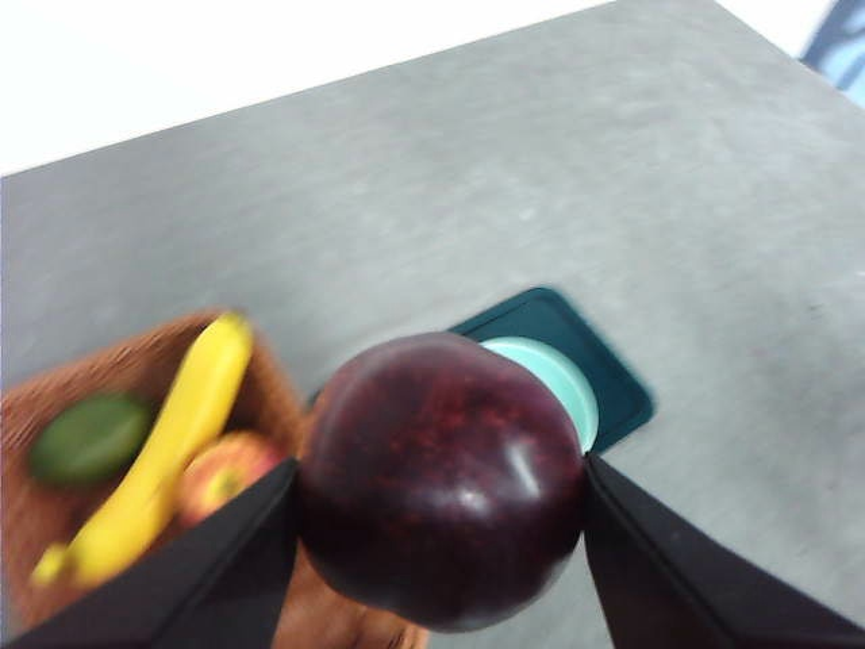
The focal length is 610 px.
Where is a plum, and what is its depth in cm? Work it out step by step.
Position in the image: (445, 476)
Edge pixels: (310, 430), (577, 535)
Size in the image = √((577 − 310)² + (535 − 430)²) = 287 px
Actual size ≈ 5.1 cm
Distance = focal length × actual size ÷ size in the image = 610 × 5.1 ÷ 287 = 10.8 cm
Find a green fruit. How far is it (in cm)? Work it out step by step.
Position in the image: (88, 436)
Edge pixels: (63, 411), (120, 471)
Size in the image = √((120 − 63)² + (471 − 411)²) = 83 px
Actual size ≈ 5.4 cm
Distance = focal length × actual size ÷ size in the image = 610 × 5.4 ÷ 83 = 39.7 cm
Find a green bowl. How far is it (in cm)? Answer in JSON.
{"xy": [557, 377], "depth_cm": 49.5}
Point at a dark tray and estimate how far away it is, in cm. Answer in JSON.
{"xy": [608, 386], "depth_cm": 54.9}
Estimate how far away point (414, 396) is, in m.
0.106
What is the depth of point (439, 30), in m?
0.772
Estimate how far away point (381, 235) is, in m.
0.612
